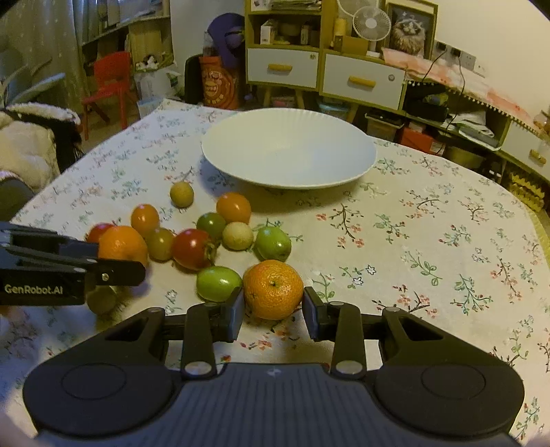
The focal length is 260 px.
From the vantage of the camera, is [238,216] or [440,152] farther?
[440,152]

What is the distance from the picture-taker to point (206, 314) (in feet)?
0.289

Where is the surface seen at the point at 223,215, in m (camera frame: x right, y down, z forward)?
(-0.046, -0.017, 0.235)

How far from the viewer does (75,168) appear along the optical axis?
1.134 ft

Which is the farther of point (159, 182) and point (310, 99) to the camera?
point (310, 99)

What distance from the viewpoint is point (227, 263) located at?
0.216 metres

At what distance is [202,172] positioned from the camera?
0.315 metres

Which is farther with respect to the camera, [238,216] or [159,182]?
[159,182]

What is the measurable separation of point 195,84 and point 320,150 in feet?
4.397

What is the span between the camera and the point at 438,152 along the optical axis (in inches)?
38.84

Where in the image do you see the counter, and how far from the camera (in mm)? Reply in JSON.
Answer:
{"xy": [429, 240], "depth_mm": 230}

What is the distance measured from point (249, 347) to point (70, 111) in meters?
0.771

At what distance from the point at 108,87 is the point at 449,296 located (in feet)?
6.151

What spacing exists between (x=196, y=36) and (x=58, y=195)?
1643 millimetres

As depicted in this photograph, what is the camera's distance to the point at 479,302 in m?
0.172

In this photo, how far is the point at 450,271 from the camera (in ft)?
0.657

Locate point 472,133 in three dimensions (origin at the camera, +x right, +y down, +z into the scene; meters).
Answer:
(0.885, -0.446, 0.811)

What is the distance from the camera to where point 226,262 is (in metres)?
0.217
